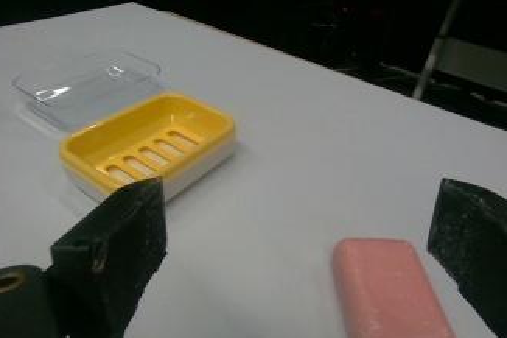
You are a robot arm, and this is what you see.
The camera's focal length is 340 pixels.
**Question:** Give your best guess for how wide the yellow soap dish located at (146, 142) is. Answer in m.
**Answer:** 0.138 m

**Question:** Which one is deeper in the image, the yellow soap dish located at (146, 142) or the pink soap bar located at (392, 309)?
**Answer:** the yellow soap dish

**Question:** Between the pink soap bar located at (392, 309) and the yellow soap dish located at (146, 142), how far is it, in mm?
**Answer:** 242 mm

